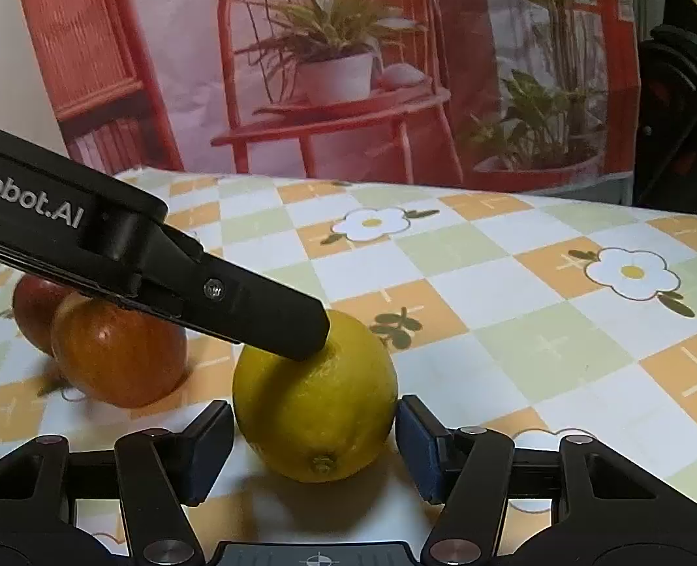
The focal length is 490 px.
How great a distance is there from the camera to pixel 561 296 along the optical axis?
0.771ft

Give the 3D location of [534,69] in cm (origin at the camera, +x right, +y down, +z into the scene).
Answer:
(39.4, -44.5, 89.9)

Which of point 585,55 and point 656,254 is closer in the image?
point 656,254

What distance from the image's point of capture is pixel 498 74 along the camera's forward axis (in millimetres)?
896

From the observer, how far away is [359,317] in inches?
9.88

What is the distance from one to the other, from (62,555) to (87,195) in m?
0.062

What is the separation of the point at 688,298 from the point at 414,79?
0.773 m

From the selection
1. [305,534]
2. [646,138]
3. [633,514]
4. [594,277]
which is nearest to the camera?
[633,514]

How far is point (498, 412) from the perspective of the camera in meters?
0.179

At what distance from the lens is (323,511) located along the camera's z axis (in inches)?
6.07

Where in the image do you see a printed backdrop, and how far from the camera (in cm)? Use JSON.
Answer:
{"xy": [336, 35], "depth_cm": 80.5}

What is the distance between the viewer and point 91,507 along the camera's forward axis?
155 millimetres

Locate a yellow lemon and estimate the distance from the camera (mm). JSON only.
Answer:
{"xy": [316, 401], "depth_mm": 122}

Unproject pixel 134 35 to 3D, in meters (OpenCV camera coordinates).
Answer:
(-0.369, -0.440, 0.720)

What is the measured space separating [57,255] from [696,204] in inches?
50.32

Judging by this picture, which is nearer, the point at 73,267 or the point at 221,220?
the point at 73,267

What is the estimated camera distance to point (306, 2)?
76.4cm

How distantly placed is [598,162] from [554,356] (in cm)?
101.9

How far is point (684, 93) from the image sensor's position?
865mm
